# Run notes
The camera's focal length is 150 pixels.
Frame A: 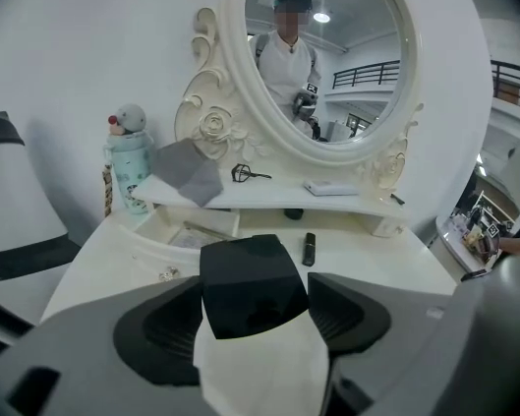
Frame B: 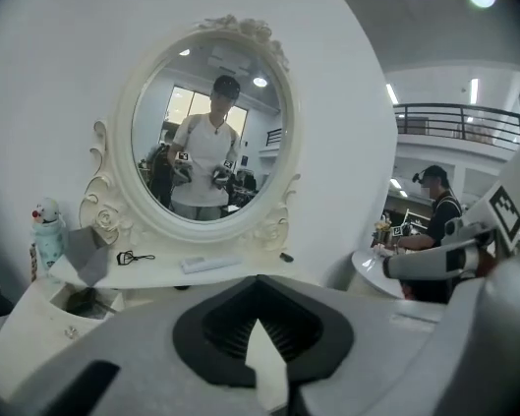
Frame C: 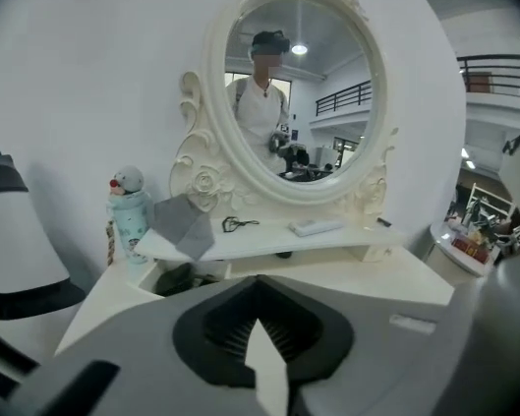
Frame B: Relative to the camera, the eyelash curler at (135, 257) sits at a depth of 29.8 cm.
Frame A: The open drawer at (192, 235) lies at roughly 24.8 cm from the camera.
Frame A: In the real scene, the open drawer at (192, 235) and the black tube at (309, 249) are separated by 21.9 cm, point to point.
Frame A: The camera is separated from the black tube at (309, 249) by 27.5 cm.
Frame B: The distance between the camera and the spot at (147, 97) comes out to 26.5 cm.
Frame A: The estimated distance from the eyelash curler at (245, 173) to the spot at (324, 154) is 19.4 cm.
